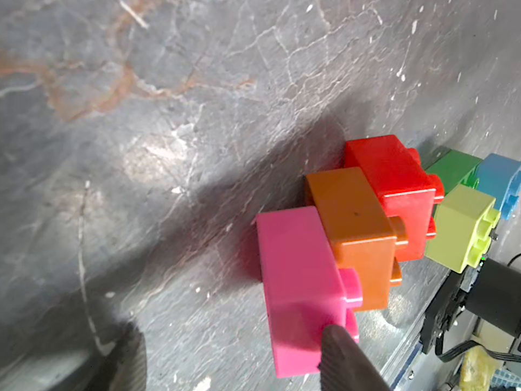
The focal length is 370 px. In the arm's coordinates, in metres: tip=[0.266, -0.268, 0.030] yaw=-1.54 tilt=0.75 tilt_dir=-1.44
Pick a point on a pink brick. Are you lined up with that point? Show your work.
Pink brick: pixel (299, 287)
Where the gripper would land if lowered straight down: (193, 313)
Error right in the image ≈ 0.014 m
Error up in the image ≈ 0.019 m
Image right, in the arm's axes = (cos(yaw), sin(yaw)) = (cos(-1.54), sin(-1.54)) = (0.031, -1.000)
Image up, in the arm's axes = (-sin(yaw), cos(yaw)) = (1.000, 0.031)
Move = error right · image right + error up · image up = 0.014 · (0.031, -1.000) + 0.019 · (1.000, 0.031) = (0.019, -0.013) m
Goal = tip + move = (0.266, -0.268) + (0.019, -0.013) = (0.285, -0.281) m
Length of the move = √(0.019² + (-0.013)²) = 0.023 m
Lined up (within 0.02 m)? 0.023 ≥ 0.02, so no
